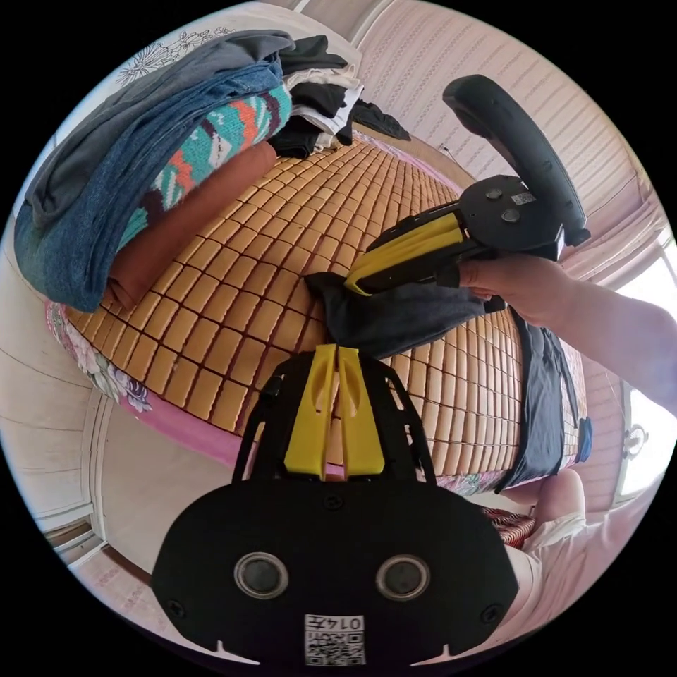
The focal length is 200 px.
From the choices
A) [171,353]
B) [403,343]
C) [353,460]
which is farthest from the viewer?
[403,343]

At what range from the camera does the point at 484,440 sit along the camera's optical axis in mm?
209

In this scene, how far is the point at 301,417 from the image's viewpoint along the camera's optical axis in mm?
76

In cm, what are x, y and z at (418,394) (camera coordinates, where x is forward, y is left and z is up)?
(19.5, -8.1, -5.0)

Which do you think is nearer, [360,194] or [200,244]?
[200,244]

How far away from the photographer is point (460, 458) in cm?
19.0

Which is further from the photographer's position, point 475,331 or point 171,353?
point 475,331

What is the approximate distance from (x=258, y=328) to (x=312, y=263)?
0.307ft

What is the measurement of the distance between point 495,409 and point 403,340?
0.639 feet

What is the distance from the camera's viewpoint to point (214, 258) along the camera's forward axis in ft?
0.550

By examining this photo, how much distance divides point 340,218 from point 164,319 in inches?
9.58

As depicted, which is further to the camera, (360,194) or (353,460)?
(360,194)

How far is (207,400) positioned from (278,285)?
0.122 m

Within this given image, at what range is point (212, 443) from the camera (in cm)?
13.6

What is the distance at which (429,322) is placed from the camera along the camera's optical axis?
0.212m

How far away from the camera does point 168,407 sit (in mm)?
124

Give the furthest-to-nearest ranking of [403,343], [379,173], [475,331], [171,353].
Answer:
[379,173] → [475,331] → [403,343] → [171,353]

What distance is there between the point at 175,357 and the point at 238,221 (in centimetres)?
16.7

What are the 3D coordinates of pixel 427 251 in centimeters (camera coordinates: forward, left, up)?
(10.3, -5.0, 5.6)

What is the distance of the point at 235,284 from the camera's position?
169mm

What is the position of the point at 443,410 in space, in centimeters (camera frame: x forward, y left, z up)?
(19.9, -11.5, -7.2)

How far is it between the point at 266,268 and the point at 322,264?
61 millimetres

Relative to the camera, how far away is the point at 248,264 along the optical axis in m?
0.179
